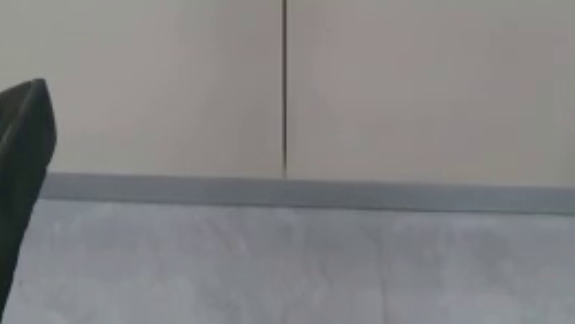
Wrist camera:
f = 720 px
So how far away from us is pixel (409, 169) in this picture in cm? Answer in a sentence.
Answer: Seen from the camera, pixel (409, 169) lies at a depth of 85 centimetres.
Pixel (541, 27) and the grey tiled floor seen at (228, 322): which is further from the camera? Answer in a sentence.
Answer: Depth comparison of pixel (541, 27) and the grey tiled floor seen at (228, 322): the farther is the grey tiled floor seen at (228, 322).
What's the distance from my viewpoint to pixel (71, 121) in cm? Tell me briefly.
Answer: Pixel (71, 121) has a depth from the camera of 81 centimetres.
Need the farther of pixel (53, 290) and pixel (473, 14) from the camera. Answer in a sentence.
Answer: Of pixel (53, 290) and pixel (473, 14), the more distant from the viewpoint is pixel (53, 290).
